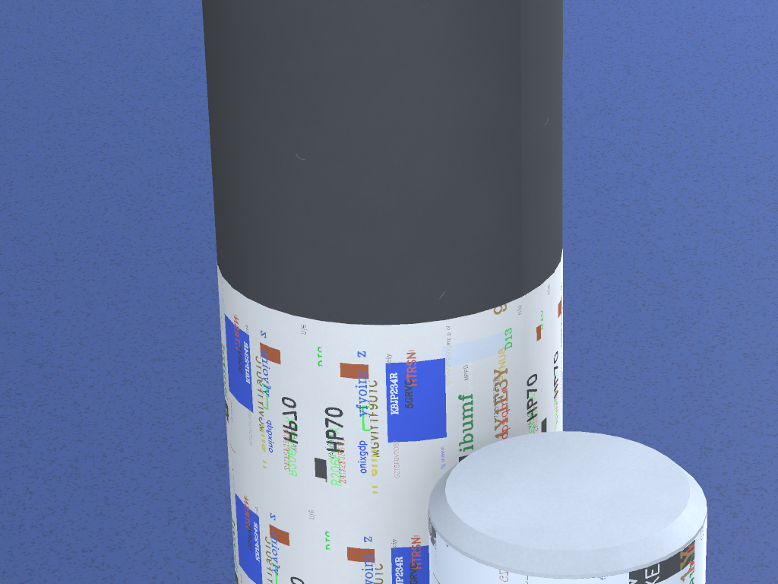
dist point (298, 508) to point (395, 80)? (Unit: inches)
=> approx 4.7 in
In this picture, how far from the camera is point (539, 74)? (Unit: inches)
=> It's about 24.8 in away.
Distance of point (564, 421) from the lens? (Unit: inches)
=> Roughly 36.2 in from the viewpoint.
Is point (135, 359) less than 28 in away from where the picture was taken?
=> No.
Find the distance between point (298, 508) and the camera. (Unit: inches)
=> 26.1 in.
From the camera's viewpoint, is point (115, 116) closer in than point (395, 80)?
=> No.
